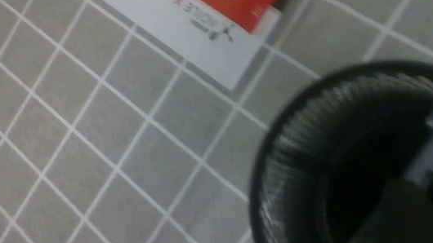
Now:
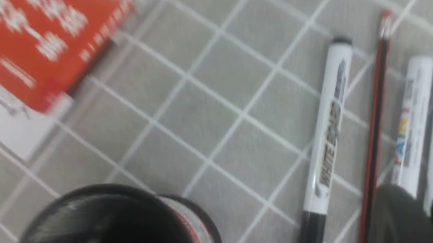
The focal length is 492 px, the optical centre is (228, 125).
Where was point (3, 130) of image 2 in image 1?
[203, 59]
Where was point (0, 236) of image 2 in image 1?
[208, 180]
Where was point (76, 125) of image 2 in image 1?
[285, 45]
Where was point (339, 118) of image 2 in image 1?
out of view
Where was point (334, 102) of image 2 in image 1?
out of view
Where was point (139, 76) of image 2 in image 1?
out of view
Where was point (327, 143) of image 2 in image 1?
out of view
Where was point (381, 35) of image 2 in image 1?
out of view
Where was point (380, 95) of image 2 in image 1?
out of view
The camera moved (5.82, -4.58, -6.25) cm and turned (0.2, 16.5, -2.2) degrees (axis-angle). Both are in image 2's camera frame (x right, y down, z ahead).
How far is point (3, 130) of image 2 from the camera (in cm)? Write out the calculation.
Same point in image 1: (203, 59)
Lens distortion: small
Without the rotation = (203, 59) rotated by (-0.2, -16.5, 2.2) degrees = (58, 53)
Parallax in y = 53 − 130 = -77 px
Pixels from centre = 53 − 125 = -72 px
Depth = (focal length × move down − pixels from centre × move ahead) / parallax = (492 × (-4.58) − (-72) × (-6.25)) / (-77) = (-2253.36 − 450) / (-77) = -2703.36 / (-77) = 35.1 cm
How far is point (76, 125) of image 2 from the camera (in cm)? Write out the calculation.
Same point in image 1: (285, 45)
Lens distortion: small
Without the rotation = (285, 45) rotated by (-0.2, -16.5, 2.2) degrees = (145, 46)
Parallax in y = 46 − 125 = -79 px
Pixels from centre = 46 − 125 = -79 px
Depth = (focal length × move down − pixels from centre × move ahead) / parallax = (492 × (-4.58) − (-79) × (-6.25)) / (-79) = (-2253.36 − 493.75) / (-79) = -2747.11 / (-79) = 34.8 cm
